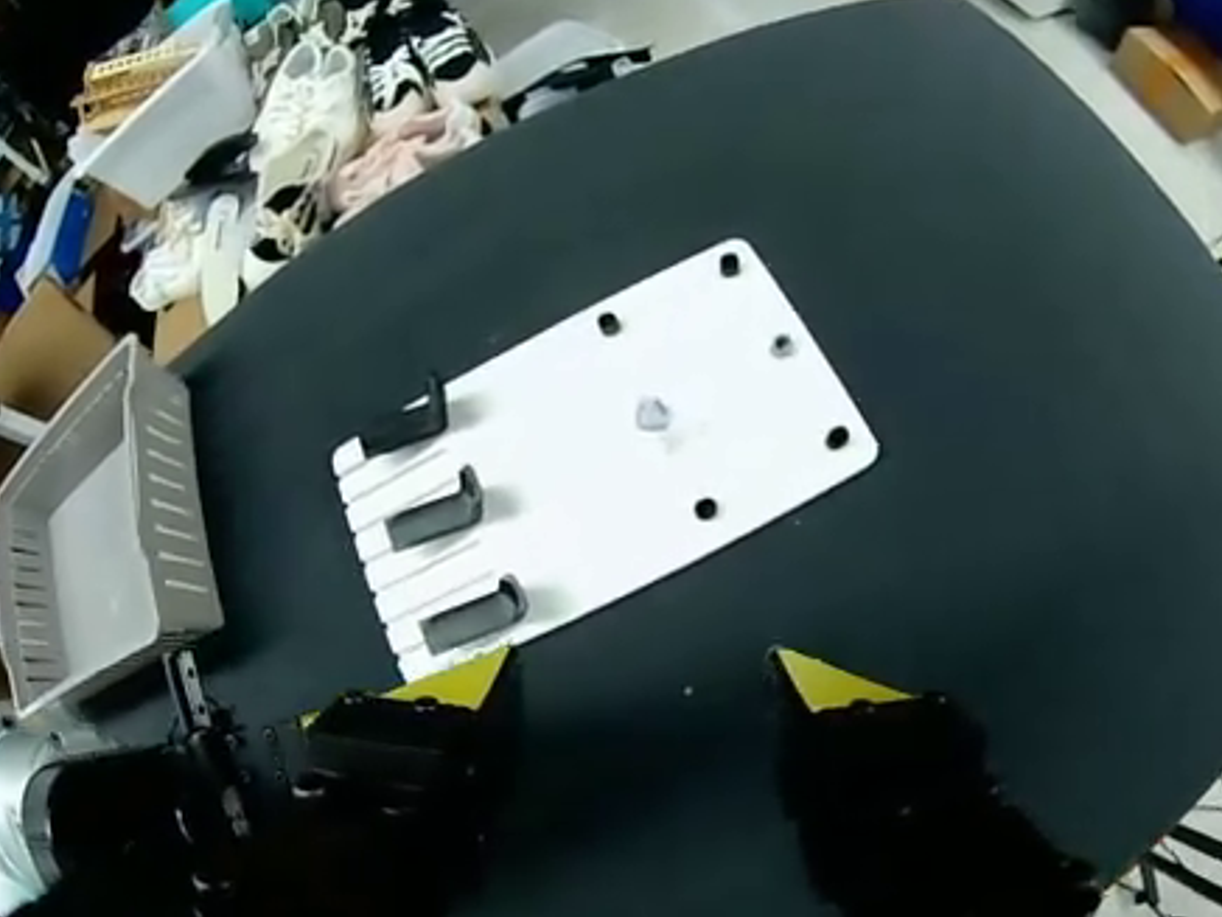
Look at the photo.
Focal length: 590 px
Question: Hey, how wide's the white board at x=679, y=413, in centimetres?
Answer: approximately 15.8 centimetres

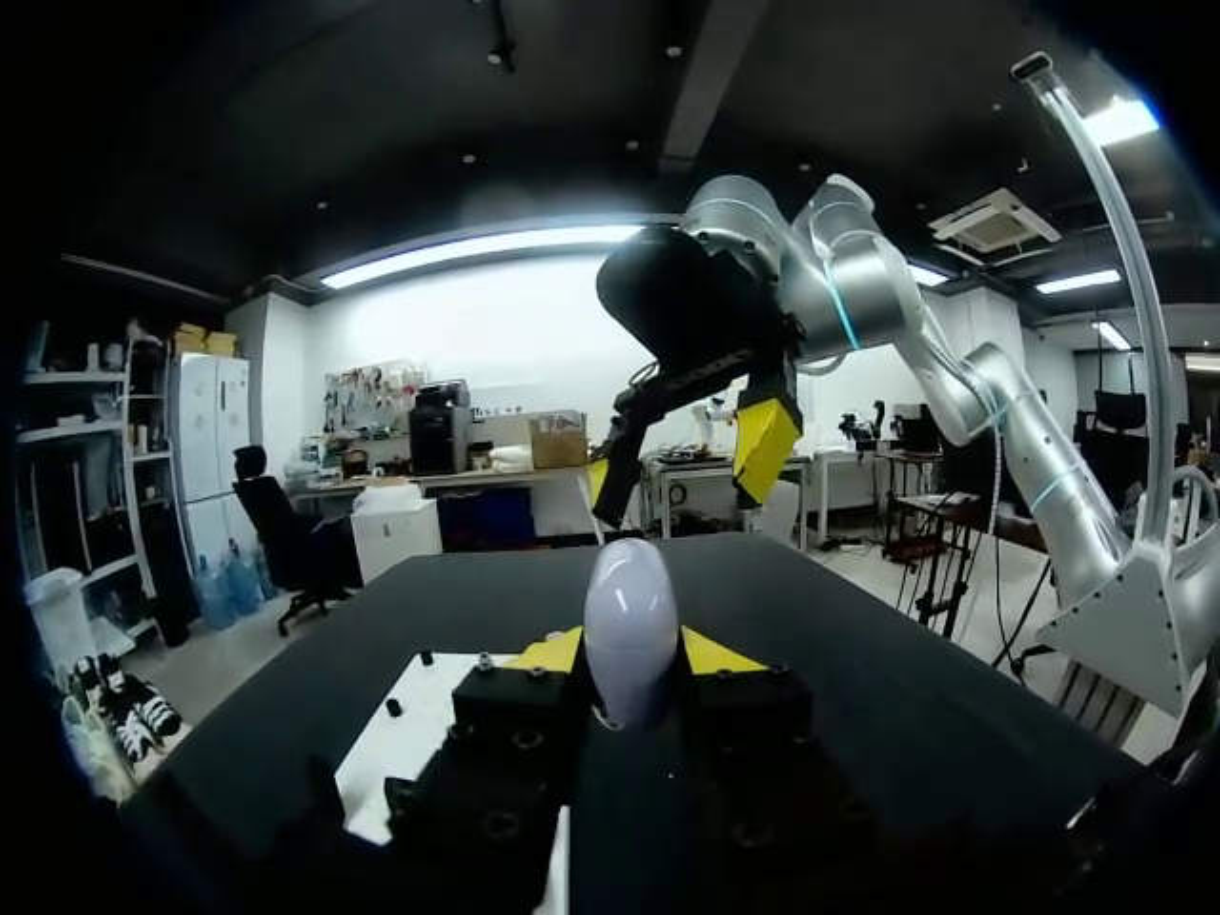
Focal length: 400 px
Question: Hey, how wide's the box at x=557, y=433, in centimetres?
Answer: approximately 34.0 centimetres

